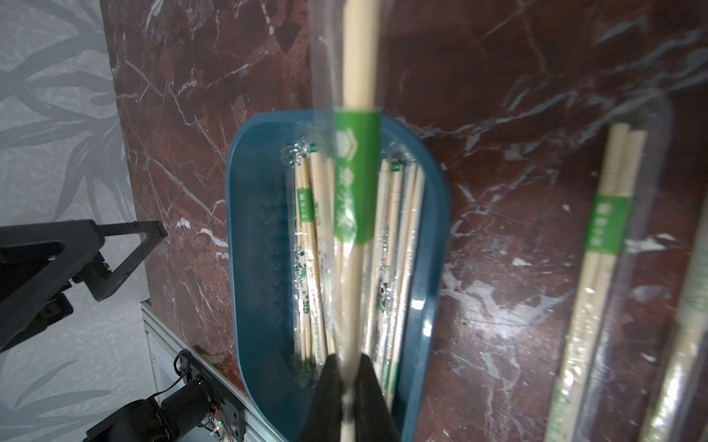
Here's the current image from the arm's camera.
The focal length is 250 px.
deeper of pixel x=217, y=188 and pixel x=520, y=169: Pixel x=217, y=188.
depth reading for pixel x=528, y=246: 14.4 centimeters.
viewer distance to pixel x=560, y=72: 12.4 centimeters.
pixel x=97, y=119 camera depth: 49.5 centimeters.
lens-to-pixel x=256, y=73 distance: 24.5 centimeters.
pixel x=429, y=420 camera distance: 20.4 centimeters.
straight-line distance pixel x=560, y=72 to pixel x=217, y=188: 33.9 centimeters.
